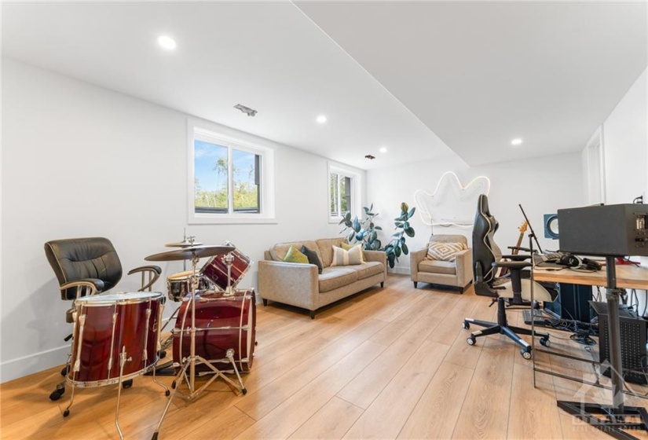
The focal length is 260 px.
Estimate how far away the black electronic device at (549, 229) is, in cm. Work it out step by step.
Opposite edges: (550, 213), (552, 239)
Physical size ~ 25.1 cm
Size in pixels = sqrt((552 - 550)**2 + (239 - 213)**2) = 26 px
Depth = focal length * physical size / size in pixels = 260 * 25.1 / 26 = 251.0 cm
